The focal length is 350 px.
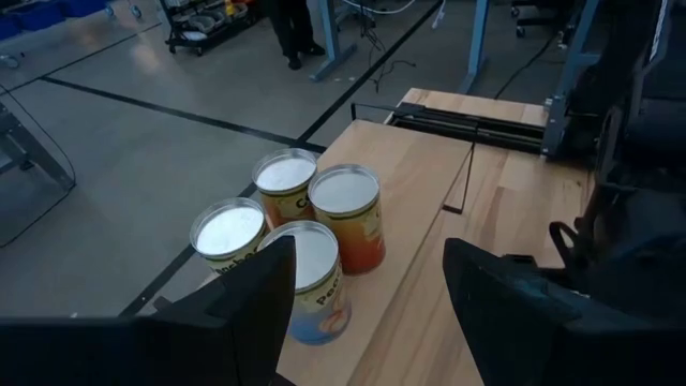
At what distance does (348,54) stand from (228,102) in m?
1.166

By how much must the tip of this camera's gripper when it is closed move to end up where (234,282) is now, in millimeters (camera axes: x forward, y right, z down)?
(-37, -33, -1)

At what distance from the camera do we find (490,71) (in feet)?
8.730

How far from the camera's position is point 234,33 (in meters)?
3.930

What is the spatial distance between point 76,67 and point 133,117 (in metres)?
1.751

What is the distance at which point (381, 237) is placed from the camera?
356 millimetres

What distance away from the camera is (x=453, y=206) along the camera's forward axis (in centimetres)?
61.9

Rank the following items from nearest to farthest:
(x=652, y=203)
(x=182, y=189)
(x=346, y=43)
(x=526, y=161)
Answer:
(x=652, y=203) < (x=526, y=161) < (x=182, y=189) < (x=346, y=43)

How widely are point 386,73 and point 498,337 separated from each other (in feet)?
9.702

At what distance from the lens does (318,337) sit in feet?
1.016

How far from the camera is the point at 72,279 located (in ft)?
5.524

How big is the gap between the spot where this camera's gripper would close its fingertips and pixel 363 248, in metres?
0.234

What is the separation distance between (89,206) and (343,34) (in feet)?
8.687

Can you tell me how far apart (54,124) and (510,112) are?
3.533 m

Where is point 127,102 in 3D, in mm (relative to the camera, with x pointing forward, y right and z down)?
(3030, -1921, -826)

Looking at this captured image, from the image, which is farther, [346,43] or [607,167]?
[346,43]

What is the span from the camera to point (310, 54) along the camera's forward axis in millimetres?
3230

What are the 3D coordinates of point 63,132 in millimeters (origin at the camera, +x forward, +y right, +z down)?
(2771, -2271, -515)

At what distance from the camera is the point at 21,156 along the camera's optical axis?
7.057 ft

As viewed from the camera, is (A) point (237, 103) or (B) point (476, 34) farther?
(A) point (237, 103)

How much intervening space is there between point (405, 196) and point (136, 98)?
3384 mm

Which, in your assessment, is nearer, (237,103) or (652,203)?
(652,203)

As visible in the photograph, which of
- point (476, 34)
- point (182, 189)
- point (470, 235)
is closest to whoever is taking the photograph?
point (470, 235)

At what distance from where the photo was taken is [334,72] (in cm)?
296.3

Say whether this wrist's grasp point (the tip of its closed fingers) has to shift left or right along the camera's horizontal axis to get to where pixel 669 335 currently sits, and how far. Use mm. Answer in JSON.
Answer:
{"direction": "right", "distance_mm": 30}

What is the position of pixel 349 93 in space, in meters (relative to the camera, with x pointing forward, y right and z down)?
(2.678, 0.038, -0.790)

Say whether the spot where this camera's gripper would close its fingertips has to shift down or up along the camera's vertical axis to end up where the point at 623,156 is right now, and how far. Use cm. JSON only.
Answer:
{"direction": "up", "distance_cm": 5.1}
